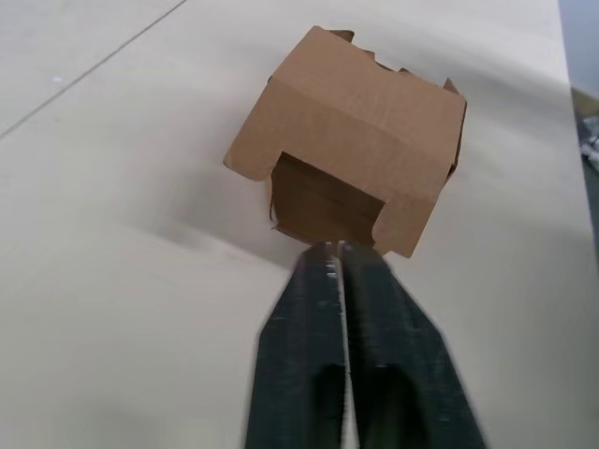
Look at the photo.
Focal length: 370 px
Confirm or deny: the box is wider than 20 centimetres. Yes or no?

No.

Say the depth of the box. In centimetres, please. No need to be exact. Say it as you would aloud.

Eighteen centimetres.

